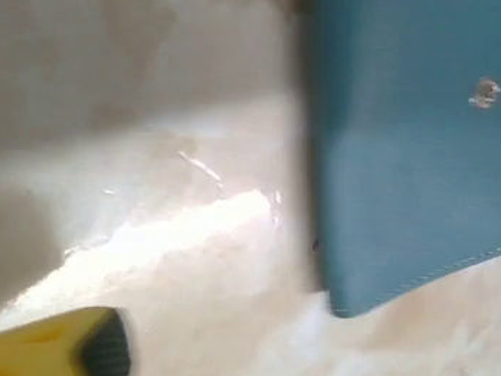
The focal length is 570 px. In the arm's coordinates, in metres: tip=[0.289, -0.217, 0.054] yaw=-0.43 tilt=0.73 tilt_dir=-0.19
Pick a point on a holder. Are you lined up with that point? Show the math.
Holder: at (439, 69)
Going straight down, the gripper lands at: (201, 247)
Offset right in the picture ≈ 0.055 m
Offset up in the picture ≈ 0.036 m
Picture right, in the arm's axes = (cos(yaw), sin(yaw)) = (cos(-0.43), sin(-0.43)) = (0.909, -0.417)
Picture up, in the arm's axes = (-sin(yaw), cos(yaw)) = (0.417, 0.909)
Move = offset right × picture right + offset up × picture up = 0.055 × (0.909, -0.417) + 0.036 × (0.417, 0.909) = (0.065, 0.010) m
Target = tip + move = (0.289, -0.217) + (0.065, 0.010) = (0.354, -0.207) m
Distance to move = √(0.065² + 0.010²) = 0.066 m
Lined up (within 0.02 m)? 0.066 ≥ 0.02, so no
